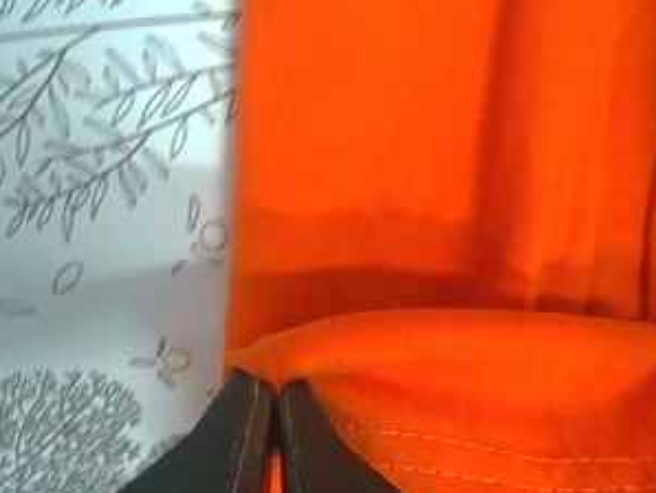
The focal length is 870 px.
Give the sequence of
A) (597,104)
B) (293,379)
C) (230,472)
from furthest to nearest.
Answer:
1. (597,104)
2. (293,379)
3. (230,472)

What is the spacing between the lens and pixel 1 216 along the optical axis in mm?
160

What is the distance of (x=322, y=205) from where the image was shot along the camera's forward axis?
0.17 meters

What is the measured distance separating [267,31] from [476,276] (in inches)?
2.62

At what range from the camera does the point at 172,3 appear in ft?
0.52

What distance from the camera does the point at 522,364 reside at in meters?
0.16

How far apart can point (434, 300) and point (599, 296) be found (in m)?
0.04

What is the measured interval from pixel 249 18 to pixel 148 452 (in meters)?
0.09

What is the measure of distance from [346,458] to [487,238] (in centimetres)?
9.1

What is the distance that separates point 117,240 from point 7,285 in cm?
2.3

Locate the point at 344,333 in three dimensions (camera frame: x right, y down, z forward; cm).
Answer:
(0.3, 1.5, 15.1)

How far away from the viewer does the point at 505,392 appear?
0.532 ft

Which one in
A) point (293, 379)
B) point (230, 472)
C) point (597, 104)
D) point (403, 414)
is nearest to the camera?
point (230, 472)

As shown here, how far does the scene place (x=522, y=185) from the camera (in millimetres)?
177

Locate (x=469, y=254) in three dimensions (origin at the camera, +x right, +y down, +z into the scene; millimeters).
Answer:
(30, 2, 183)

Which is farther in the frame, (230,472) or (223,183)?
(223,183)

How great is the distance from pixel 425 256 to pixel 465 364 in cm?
3.0

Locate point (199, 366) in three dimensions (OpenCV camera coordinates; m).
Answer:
(-0.028, 0.026, 0.183)

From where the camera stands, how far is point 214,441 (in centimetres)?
10.5

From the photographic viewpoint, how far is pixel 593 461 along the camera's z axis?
6.41 inches

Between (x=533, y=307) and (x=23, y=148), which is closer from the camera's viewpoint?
(x=23, y=148)

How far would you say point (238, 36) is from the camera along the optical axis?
0.539ft

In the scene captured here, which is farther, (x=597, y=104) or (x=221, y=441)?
(x=597, y=104)
